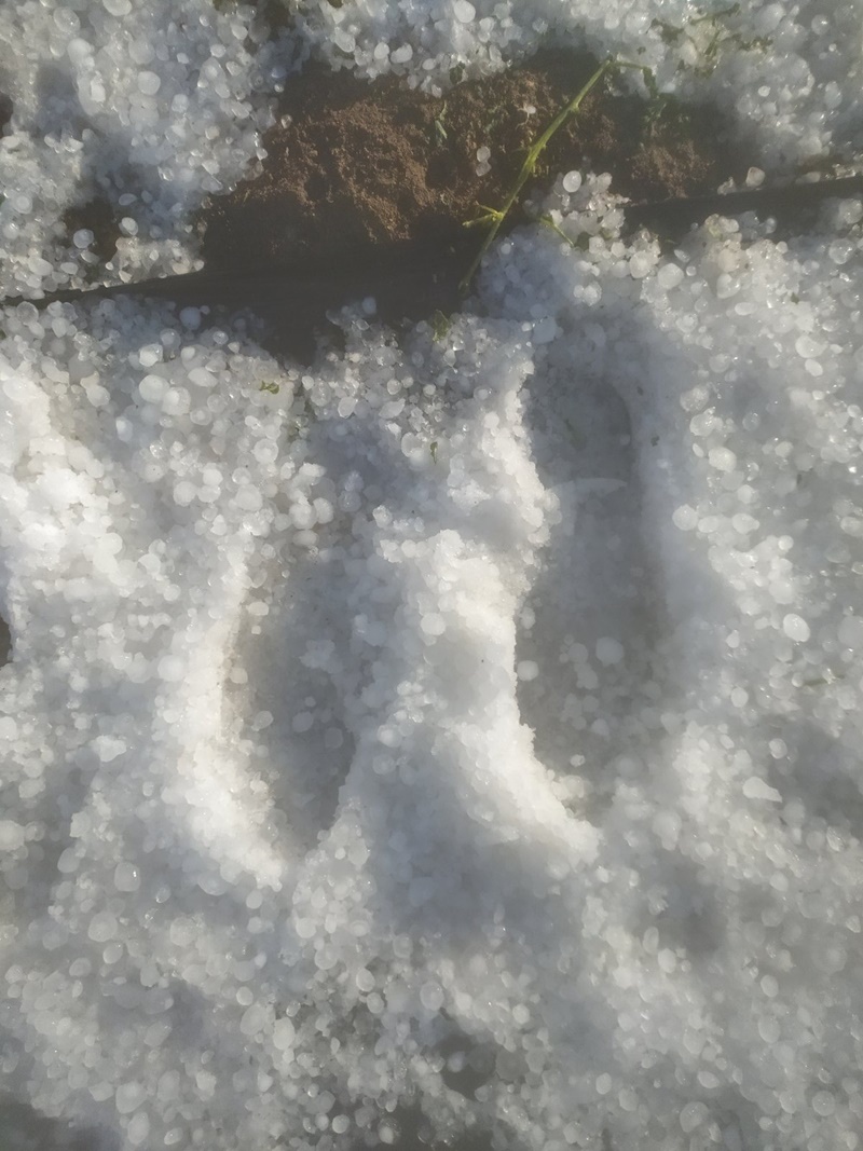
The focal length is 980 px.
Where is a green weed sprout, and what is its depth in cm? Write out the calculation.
Pixel: (531, 162)
Opposite edges: (460, 289), (616, 58)
Size in the image = sqrt((616 - 460)^2 + (289 - 58)^2) = 279 px
Real size ≈ 16.5 cm
Distance = focal length * real size / size in the image = 980 * 16.5 / 279 = 58.0 cm
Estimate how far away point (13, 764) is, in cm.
57.6
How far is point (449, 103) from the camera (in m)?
0.583
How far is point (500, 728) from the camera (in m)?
0.559
